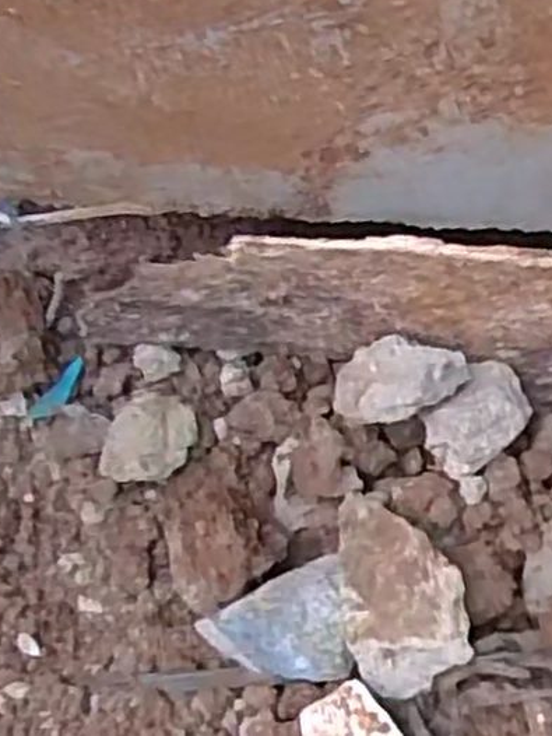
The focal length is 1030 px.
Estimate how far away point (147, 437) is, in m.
0.641
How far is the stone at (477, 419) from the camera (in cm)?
63.0
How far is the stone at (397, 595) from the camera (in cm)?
59.8
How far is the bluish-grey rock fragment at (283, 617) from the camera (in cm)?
62.5
